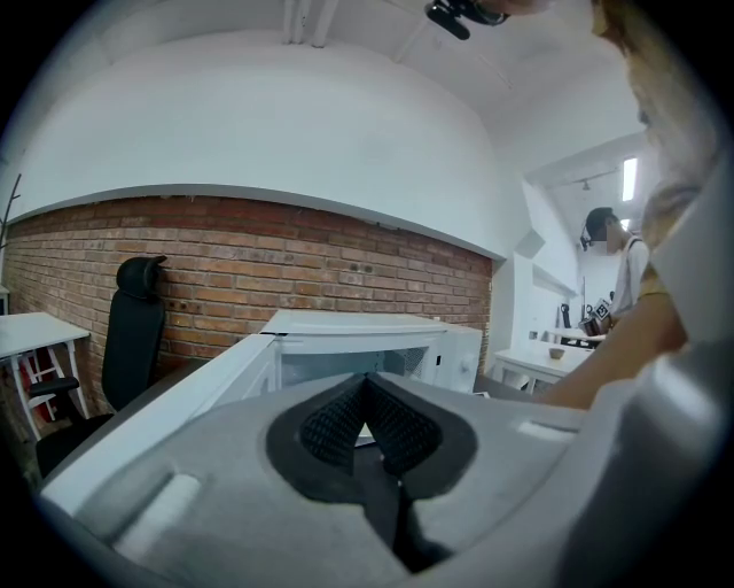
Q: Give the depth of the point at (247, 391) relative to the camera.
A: 119 mm.
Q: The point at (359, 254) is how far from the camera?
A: 813 mm.
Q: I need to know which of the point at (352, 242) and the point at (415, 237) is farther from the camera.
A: The point at (415, 237).
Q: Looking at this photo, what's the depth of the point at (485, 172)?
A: 1083 mm.
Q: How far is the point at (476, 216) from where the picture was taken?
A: 980 mm.
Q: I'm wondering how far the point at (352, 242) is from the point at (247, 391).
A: 752 mm.
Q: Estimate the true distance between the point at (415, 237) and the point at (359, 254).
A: 365 mm.
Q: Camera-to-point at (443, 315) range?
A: 1022 mm.
